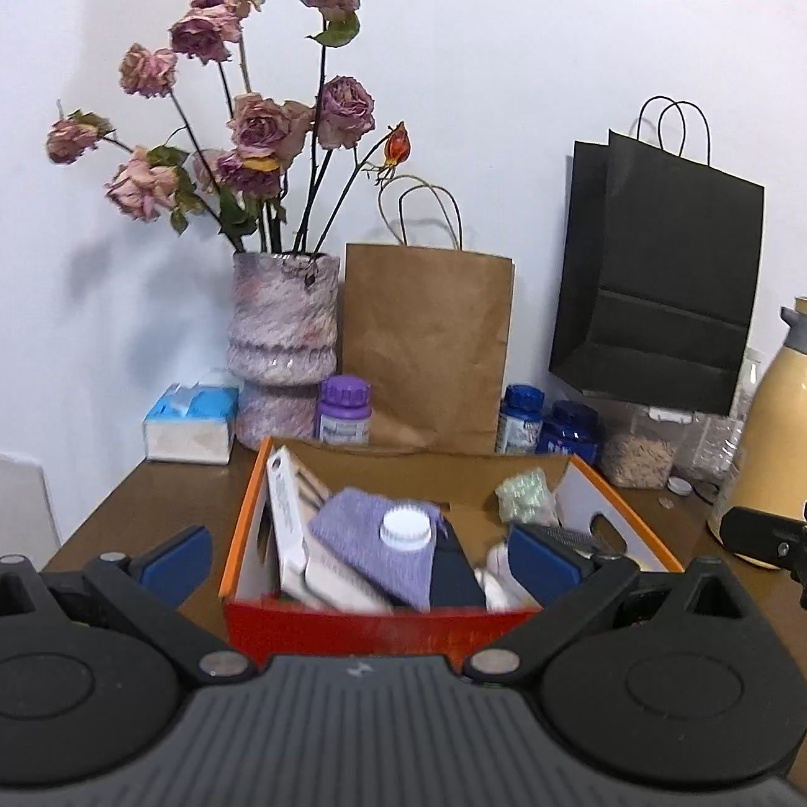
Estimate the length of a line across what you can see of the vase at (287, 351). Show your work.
Actual span: about 12.4 cm
Edges: (228, 350), (334, 353)
Apparent span = sqrt((334 - 228)^2 + (353 - 350)^2) = 106 px
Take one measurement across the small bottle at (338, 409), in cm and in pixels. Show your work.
Actual span: about 6.1 cm
Edges: (317, 409), (371, 409)
Apparent span = 371 - 317 = 54 px
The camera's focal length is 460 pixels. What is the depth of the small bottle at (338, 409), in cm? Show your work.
Depth = focal length * actual span / apparent span = 460 * 6.1 / 54 = 52.0 cm
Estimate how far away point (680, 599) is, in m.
0.066
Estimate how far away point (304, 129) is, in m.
0.360
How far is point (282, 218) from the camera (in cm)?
42.9
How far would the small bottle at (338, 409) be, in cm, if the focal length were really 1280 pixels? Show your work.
Depth = focal length * actual span / apparent span = 1280 * 6.1 / 54 = 144.6 cm
